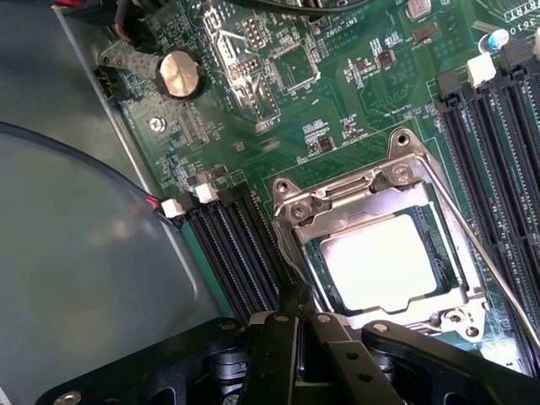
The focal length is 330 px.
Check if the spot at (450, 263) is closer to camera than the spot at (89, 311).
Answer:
no
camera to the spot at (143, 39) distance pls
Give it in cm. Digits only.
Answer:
14.6
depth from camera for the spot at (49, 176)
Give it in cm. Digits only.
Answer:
12.7
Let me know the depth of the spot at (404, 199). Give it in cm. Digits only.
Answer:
13.8
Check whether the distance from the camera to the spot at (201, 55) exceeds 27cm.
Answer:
no
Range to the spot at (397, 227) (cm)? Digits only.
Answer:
14.2
